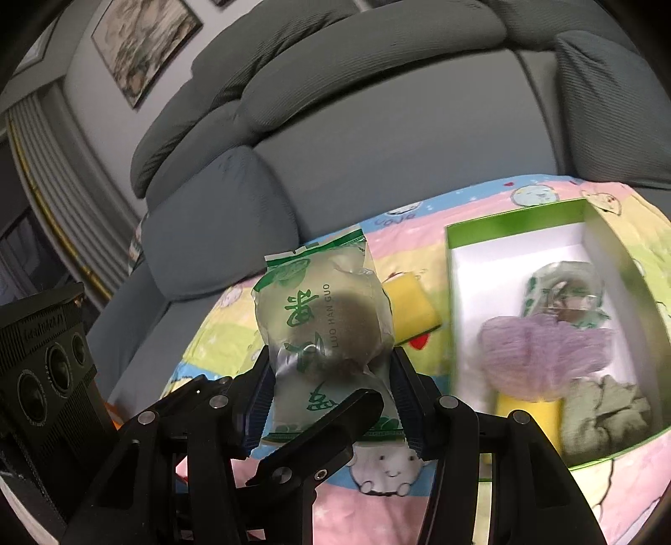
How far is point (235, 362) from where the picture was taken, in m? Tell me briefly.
The depth of point (235, 362) is 0.459 m.
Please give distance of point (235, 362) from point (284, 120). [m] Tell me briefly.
The distance of point (235, 362) from point (284, 120) is about 0.589 m.
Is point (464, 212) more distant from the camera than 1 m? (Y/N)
N
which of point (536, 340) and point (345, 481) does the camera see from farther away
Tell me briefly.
Measured from the camera, the farther of point (536, 340) and point (345, 481) is point (345, 481).
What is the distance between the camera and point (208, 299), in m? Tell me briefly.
In camera coordinates, point (208, 299) has a depth of 0.724 m.
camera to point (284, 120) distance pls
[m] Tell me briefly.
The estimated depth of point (284, 120) from the camera is 0.561 m.
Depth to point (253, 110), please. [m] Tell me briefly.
The estimated depth of point (253, 110) from the camera is 0.537 m.
